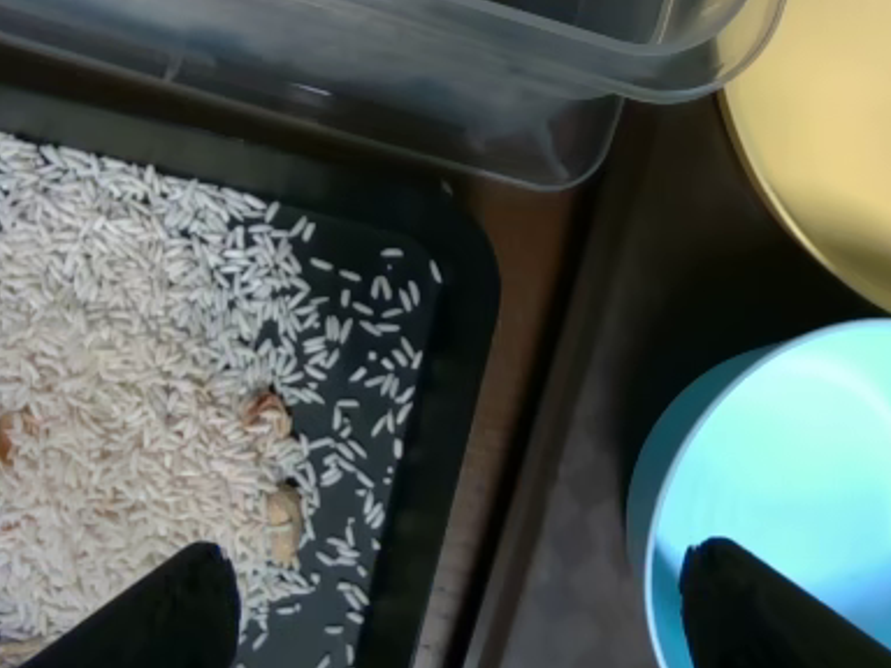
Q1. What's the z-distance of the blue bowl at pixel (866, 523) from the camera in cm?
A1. 23.0 centimeters.

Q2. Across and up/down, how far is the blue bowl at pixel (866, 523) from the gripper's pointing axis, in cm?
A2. Right by 12.8 centimeters / down by 8.7 centimeters.

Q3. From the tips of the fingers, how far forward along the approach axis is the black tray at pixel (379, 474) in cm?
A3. 10.1 centimeters.

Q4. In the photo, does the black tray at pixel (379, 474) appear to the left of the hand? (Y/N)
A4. Y.

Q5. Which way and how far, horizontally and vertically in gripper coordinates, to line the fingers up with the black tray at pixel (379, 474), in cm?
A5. Left by 2.0 centimeters / down by 6.3 centimeters.

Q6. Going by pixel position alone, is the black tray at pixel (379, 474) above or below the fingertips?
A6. Above.

